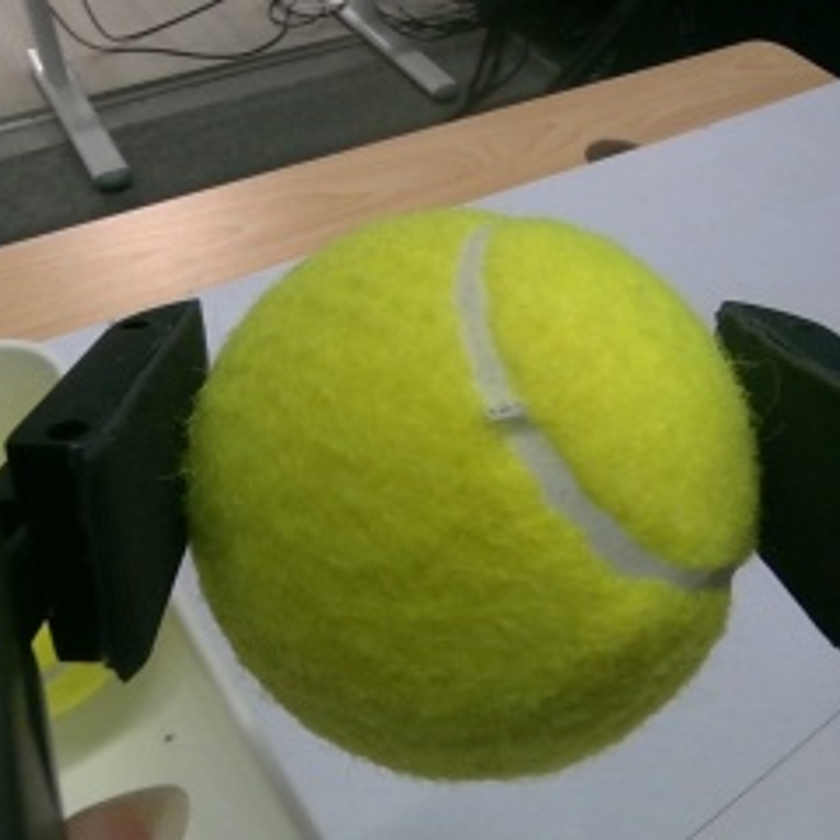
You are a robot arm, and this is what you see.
how wide the yellow-green tennis ball at column 474, row 491 is? -> 6.5 cm wide.
What's the depth to the yellow-green tennis ball at column 474, row 491? -> Close to 7.2 cm.
